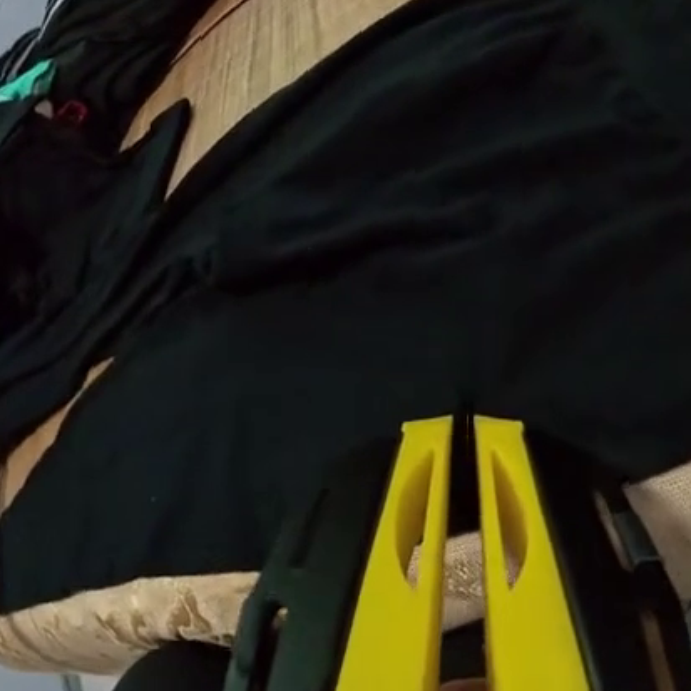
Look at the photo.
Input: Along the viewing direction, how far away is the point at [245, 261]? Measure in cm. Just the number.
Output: 34.6
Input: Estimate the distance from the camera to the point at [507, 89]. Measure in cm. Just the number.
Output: 24.1
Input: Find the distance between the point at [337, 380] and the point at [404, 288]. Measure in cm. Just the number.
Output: 6.2
